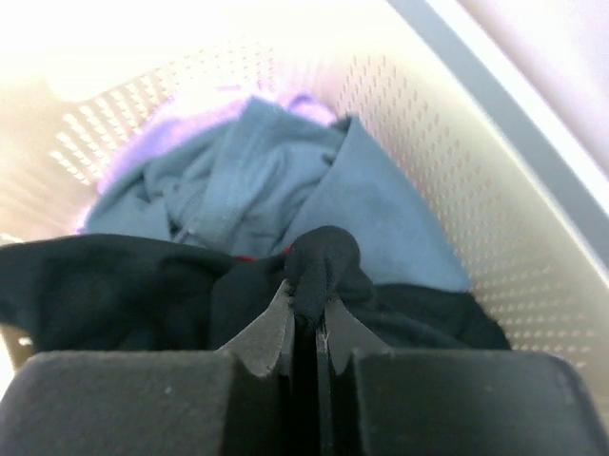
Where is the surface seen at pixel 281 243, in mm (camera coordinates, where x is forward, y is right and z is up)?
(244, -17, -8)

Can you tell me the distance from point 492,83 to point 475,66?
0.044 feet

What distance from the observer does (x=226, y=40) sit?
0.250 m

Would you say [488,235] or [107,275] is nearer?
[107,275]

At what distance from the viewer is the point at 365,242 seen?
0.798 ft

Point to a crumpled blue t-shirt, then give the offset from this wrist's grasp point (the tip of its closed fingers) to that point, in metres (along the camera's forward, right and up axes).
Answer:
[286,190], offset (0.082, -0.010, 0.048)

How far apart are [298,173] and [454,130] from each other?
0.334 ft

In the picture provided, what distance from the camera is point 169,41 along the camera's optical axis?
23.0 centimetres

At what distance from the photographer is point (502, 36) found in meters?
0.209

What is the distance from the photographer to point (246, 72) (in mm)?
275

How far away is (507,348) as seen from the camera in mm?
270

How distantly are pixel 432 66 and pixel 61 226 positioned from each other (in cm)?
28.1

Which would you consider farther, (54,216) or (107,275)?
(54,216)

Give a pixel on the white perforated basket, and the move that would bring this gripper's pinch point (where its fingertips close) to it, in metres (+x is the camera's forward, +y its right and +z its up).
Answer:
(466, 199), offset (0.106, 0.110, 0.045)

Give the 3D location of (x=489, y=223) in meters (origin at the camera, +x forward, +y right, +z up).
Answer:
(0.248, 0.121, 0.005)

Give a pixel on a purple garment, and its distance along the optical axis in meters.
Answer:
(143,143), 0.262 meters

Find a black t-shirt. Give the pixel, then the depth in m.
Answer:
[114,294], 0.184 m

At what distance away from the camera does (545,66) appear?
198 millimetres

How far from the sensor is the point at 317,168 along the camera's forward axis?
234 millimetres

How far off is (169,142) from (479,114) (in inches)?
7.83

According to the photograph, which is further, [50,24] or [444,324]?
[444,324]
